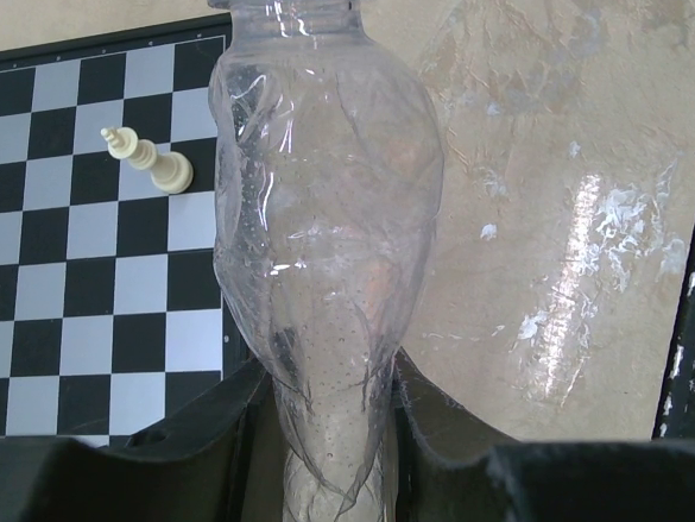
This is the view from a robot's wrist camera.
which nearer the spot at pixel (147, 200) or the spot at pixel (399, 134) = the spot at pixel (399, 134)
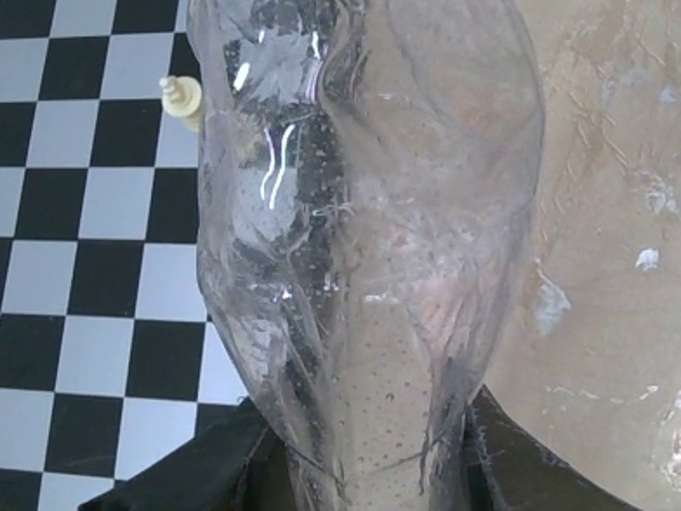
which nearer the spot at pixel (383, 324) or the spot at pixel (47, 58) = the spot at pixel (383, 324)
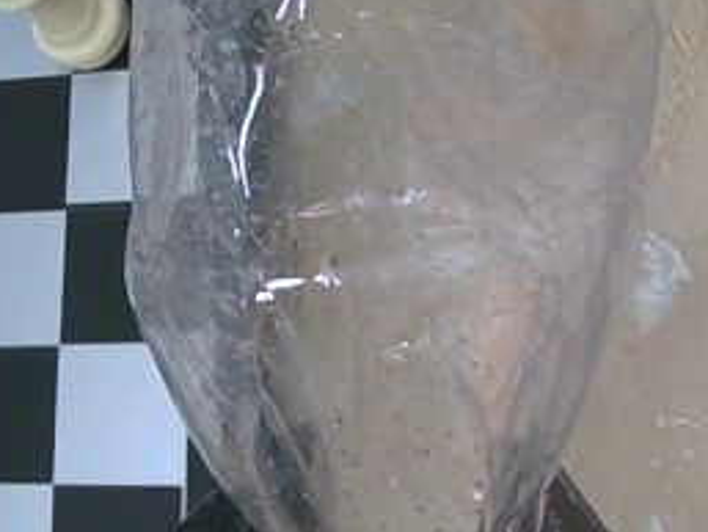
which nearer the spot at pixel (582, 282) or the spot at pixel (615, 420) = the spot at pixel (582, 282)
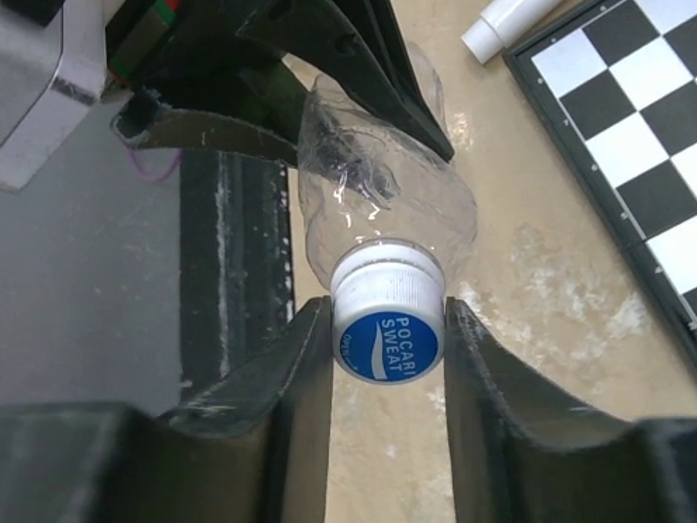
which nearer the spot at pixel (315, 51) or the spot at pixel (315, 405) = the spot at pixel (315, 405)
